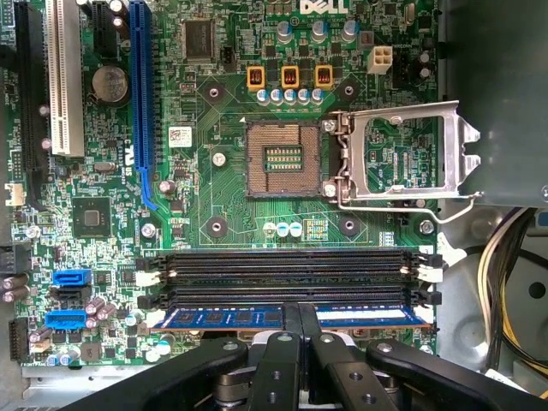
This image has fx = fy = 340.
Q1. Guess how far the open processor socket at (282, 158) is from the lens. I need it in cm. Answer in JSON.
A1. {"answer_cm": 18.9}

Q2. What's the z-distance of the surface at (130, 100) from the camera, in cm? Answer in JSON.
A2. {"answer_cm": 18.8}

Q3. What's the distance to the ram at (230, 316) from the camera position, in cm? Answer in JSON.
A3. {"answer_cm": 18.1}

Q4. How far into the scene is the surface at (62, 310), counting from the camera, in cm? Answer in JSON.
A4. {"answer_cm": 19.3}

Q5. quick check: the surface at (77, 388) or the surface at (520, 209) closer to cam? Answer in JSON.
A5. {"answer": "surface at (520, 209)"}

